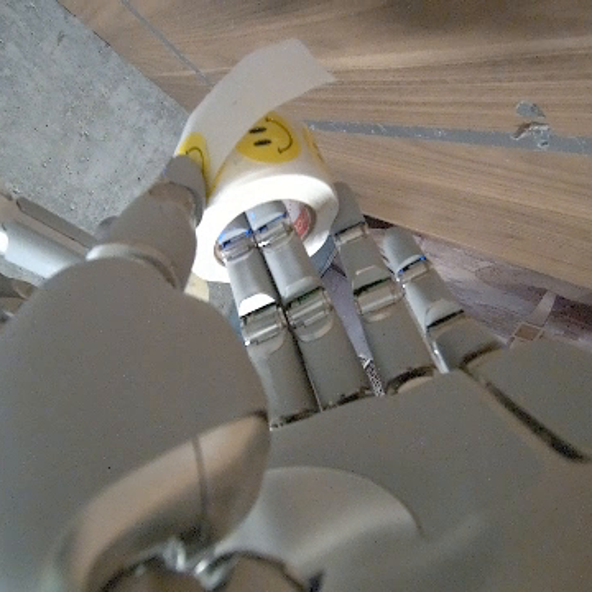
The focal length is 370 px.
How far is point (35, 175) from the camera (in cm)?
60.8
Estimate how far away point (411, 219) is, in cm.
55.3
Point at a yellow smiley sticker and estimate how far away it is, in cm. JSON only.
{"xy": [267, 145], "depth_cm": 13.7}
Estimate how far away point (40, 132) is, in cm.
59.4
